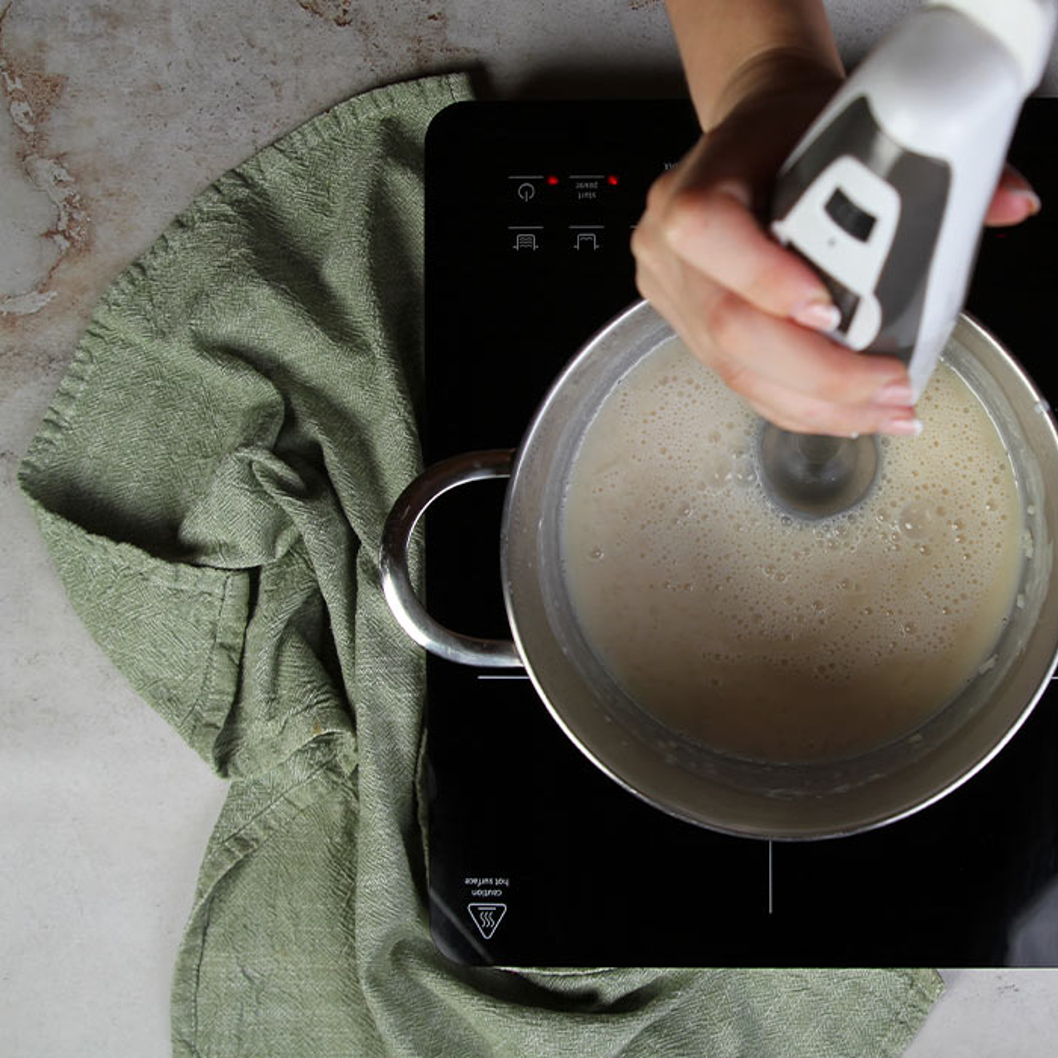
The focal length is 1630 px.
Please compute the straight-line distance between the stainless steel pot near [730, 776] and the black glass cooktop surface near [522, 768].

I get 115 mm.

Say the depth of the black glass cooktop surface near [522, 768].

Roughly 693 mm.

